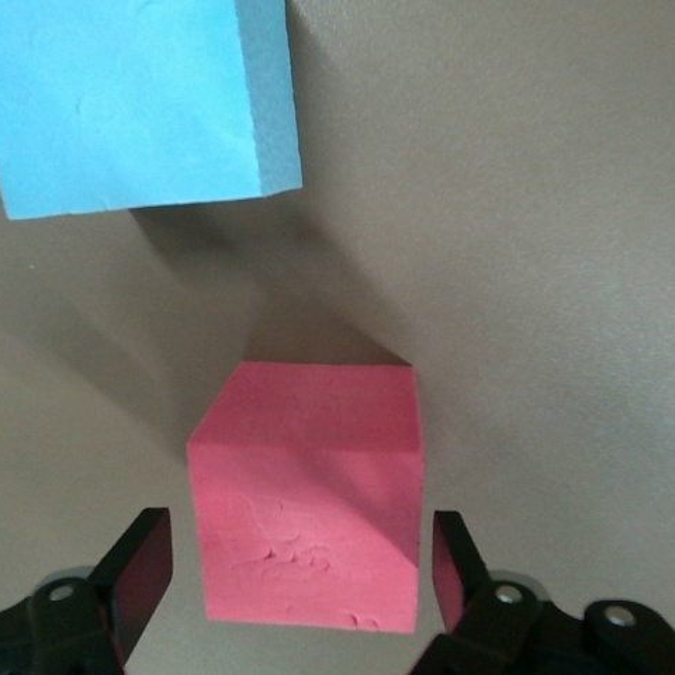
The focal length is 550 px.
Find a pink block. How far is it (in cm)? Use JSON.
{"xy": [307, 453], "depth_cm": 14.1}
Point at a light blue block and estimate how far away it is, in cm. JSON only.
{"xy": [123, 104], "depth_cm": 11.6}
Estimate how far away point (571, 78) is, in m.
0.159
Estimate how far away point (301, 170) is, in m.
0.173
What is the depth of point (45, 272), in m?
0.193
